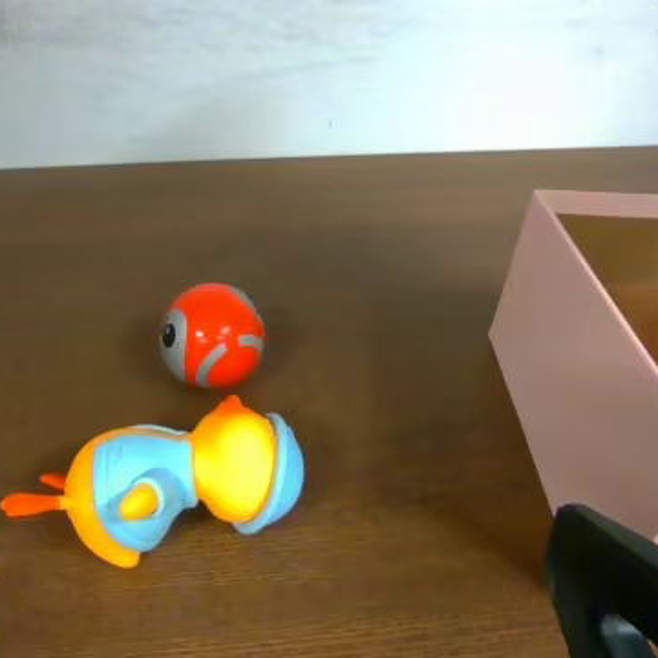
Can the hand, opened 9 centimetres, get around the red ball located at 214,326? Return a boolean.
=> true
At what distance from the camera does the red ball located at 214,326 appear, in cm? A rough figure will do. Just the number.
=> 31
